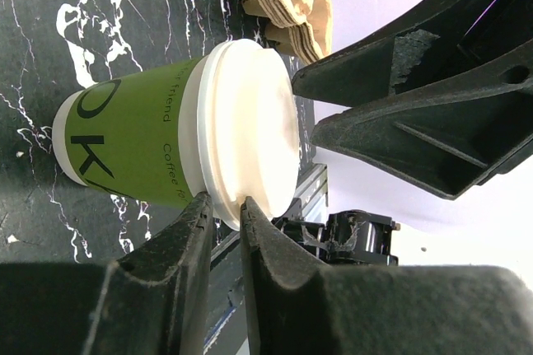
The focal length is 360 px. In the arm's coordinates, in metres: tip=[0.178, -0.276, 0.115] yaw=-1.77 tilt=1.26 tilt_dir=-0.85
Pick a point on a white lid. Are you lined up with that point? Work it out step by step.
White lid: pixel (247, 111)
Spot straight below the gripper: (149, 197)
Offset right in the picture ≈ -0.002 m
Offset up in the picture ≈ 0.037 m
Picture right, in the arm's axes = (cos(yaw), sin(yaw)) = (cos(-1.77), sin(-1.77)) = (-0.198, -0.980)
Picture up, in the arm's axes = (-sin(yaw), cos(yaw)) = (0.980, -0.198)
Move = offset right × picture right + offset up × picture up = -0.002 × (-0.198, -0.980) + 0.037 × (0.980, -0.198) = (0.037, -0.005) m
Target = tip + move = (0.178, -0.276) + (0.037, -0.005) = (0.215, -0.281) m
Length of the move = √(0.037² + (-0.005)²) = 0.037 m
Lined up (within 0.02 m)? 0.037 ≥ 0.02, so no
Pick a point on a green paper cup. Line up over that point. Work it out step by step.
Green paper cup: pixel (179, 130)
Spot straight below the gripper: (149, 197)
Offset right in the picture ≈ -0.017 m (measured in the arm's xy plane; from this camera angle, the point appears right of the landing spot)
Offset up in the picture ≈ 0.029 m
Picture right, in the arm's axes = (cos(yaw), sin(yaw)) = (cos(-1.77), sin(-1.77)) = (-0.198, -0.980)
Picture up, in the arm's axes = (-sin(yaw), cos(yaw)) = (0.980, -0.198)
Move = offset right × picture right + offset up × picture up = -0.017 × (-0.198, -0.980) + 0.029 × (0.980, -0.198) = (0.032, 0.011) m
Target = tip + move = (0.178, -0.276) + (0.032, 0.011) = (0.210, -0.265) m
Length of the move = √(0.032² + 0.011²) = 0.034 m
Already lined up (within 0.02 m)? 0.034 ≥ 0.02, so no
